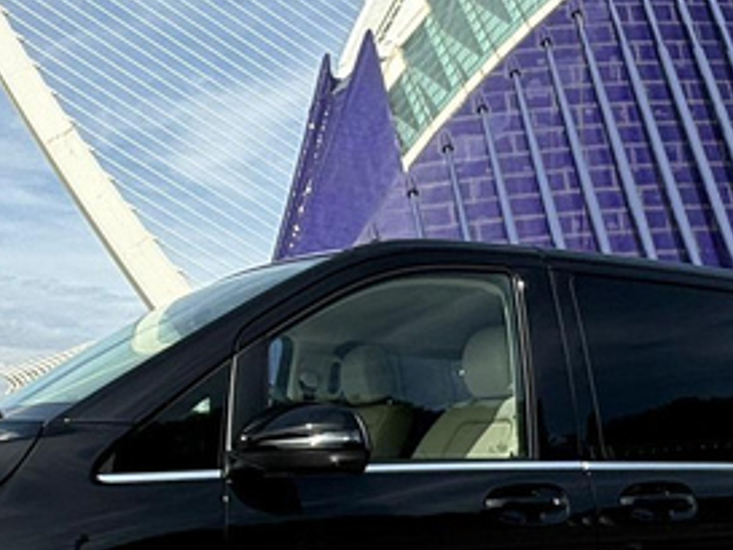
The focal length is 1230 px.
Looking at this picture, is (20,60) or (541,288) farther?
(20,60)

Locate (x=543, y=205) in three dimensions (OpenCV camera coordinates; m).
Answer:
(4.82, -1.88, 34.76)

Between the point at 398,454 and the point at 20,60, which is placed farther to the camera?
the point at 20,60

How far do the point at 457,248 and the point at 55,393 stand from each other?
1.27m

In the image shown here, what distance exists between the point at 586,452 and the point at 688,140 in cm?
3335

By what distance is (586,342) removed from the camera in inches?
147

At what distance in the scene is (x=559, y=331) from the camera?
3693 mm

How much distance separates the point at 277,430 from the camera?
295cm

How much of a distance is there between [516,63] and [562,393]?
3542 cm

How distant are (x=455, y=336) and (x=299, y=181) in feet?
113

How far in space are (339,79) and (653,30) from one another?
30.8 feet

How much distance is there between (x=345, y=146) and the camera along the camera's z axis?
1463 inches

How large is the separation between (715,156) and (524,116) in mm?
5412

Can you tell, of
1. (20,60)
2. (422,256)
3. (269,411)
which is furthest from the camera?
(20,60)

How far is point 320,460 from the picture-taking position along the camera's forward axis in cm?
291

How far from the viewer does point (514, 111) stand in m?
37.2

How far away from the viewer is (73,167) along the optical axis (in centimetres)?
2656

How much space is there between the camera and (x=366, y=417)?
3.38m

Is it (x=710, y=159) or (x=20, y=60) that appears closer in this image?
(x=20, y=60)

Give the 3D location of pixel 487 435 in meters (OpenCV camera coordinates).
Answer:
(0.33, 0.46, 3.48)

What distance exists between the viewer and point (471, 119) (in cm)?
3750

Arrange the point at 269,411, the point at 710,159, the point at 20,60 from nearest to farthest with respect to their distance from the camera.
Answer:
the point at 269,411, the point at 20,60, the point at 710,159

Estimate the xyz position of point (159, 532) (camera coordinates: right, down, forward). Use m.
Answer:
(-0.49, 0.61, 2.85)
